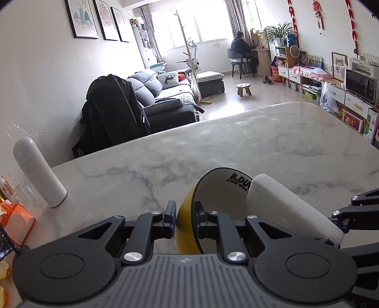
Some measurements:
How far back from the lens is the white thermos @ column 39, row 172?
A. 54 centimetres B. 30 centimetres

B

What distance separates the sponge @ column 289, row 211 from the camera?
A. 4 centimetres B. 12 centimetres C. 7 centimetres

B

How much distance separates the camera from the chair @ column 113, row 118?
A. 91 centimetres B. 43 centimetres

A

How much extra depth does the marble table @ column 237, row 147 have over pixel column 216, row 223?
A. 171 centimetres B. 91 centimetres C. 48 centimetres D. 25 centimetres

D

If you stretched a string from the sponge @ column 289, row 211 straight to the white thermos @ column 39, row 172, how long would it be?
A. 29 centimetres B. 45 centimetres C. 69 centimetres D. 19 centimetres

B

